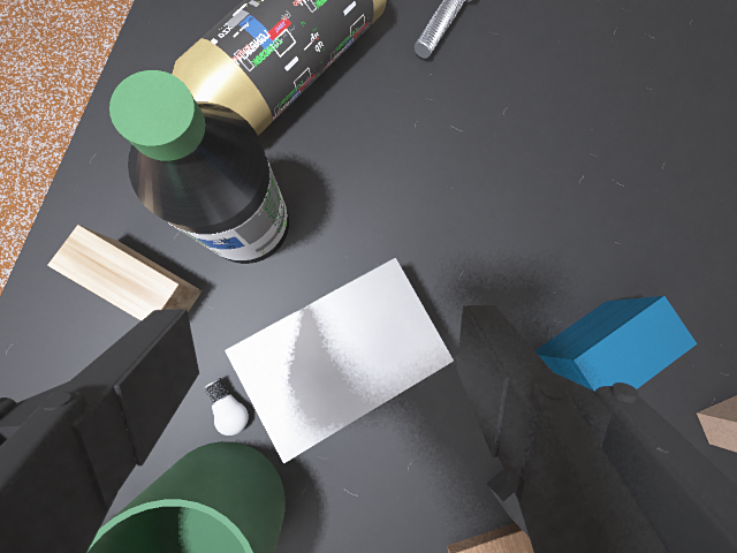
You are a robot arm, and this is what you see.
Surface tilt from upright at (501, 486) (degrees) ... 0
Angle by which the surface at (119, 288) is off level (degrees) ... 0
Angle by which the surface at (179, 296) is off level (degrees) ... 90
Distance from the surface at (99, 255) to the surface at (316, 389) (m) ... 0.162
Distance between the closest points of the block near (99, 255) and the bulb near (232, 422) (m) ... 0.049
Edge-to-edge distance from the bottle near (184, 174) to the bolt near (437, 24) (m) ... 0.168
